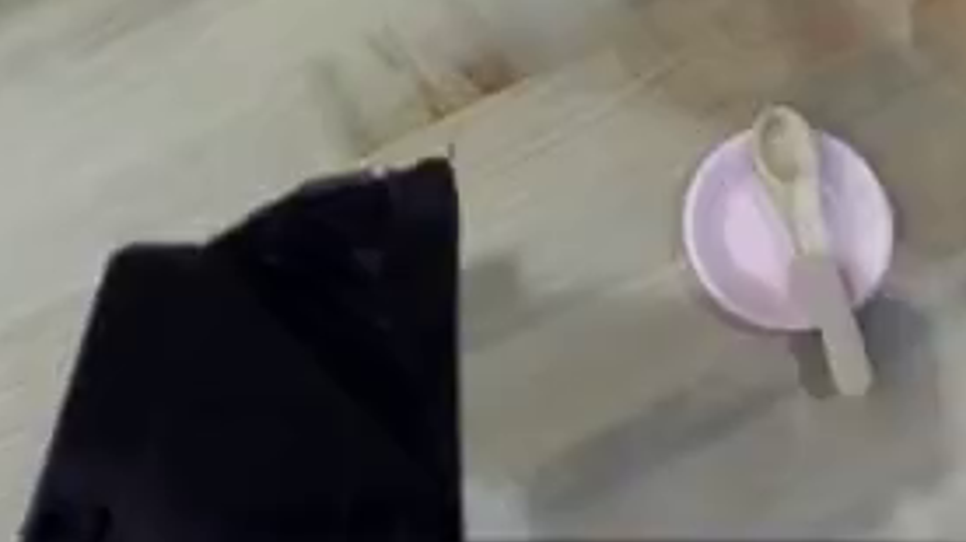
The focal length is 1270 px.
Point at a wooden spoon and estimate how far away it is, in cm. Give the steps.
Position in the image: (789, 155)
Endpoints: (774, 106), (846, 395)
Size in the image = sqrt((846 - 774)^2 + (395 - 106)^2) = 298 px
Actual size ≈ 11.0 cm
Depth = focal length * actual size / size in the image = 1270 * 11.0 / 298 = 46.9 cm
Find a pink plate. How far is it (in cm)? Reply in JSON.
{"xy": [733, 225], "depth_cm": 49.5}
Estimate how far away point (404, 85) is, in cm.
52.2
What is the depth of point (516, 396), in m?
0.492
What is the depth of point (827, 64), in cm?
51.2
